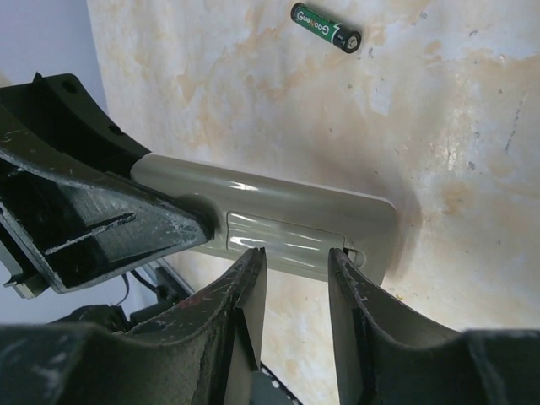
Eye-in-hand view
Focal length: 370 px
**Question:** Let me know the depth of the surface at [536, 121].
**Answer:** The camera is 4.4 inches from the surface at [536, 121].

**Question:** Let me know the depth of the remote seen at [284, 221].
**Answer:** The camera is 6.5 inches from the remote seen at [284, 221].

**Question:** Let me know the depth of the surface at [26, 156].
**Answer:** The camera is 6.6 inches from the surface at [26, 156].

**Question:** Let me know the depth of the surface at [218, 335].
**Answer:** The camera is 2.9 inches from the surface at [218, 335].

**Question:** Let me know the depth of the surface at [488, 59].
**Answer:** The camera is 4.7 inches from the surface at [488, 59].

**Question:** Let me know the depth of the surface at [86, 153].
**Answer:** The camera is 8.1 inches from the surface at [86, 153].

